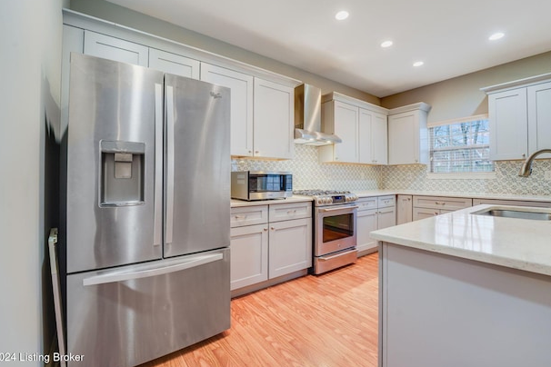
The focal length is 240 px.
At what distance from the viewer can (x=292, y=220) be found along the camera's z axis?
2791 mm

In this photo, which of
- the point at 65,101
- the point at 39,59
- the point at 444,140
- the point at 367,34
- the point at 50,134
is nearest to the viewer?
the point at 39,59

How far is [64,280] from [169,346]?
0.77 m

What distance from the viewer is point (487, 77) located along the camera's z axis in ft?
11.8

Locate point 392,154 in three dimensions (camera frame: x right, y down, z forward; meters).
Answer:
(2.17, -0.54, 4.52)

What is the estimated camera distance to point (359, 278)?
2908mm

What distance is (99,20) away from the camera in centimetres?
186

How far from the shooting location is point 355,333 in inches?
73.6

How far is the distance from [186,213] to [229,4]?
77.9 inches

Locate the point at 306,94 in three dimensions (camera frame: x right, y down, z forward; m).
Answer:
(0.43, -1.21, 3.30)

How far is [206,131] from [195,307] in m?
1.23

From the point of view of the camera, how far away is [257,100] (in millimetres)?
2813

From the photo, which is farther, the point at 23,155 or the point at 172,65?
the point at 172,65

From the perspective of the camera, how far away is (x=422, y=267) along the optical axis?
98cm

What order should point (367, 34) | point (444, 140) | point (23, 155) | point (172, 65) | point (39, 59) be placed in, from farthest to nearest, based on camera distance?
point (444, 140)
point (367, 34)
point (172, 65)
point (39, 59)
point (23, 155)

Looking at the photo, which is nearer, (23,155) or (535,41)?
(23,155)

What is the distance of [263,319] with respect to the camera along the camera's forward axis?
6.74 feet

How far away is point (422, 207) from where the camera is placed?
12.5ft

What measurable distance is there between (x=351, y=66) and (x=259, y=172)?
7.50 feet

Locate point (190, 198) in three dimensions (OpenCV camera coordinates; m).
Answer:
(-0.58, 0.10, 1.65)

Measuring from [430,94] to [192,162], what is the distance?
441 centimetres

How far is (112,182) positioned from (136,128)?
1.17 ft

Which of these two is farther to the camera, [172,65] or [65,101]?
[172,65]
